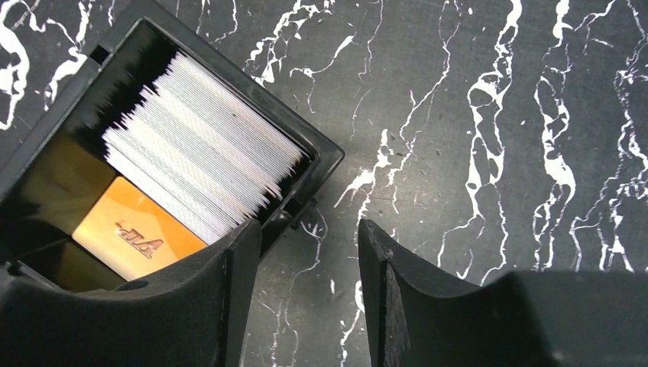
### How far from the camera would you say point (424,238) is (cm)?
23.4 cm

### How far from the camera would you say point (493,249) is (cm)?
23.6 cm

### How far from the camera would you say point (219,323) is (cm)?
8.7 cm

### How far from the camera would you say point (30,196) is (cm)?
16.7 cm

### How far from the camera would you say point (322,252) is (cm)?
23.3 cm

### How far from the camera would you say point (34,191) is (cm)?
16.6 cm

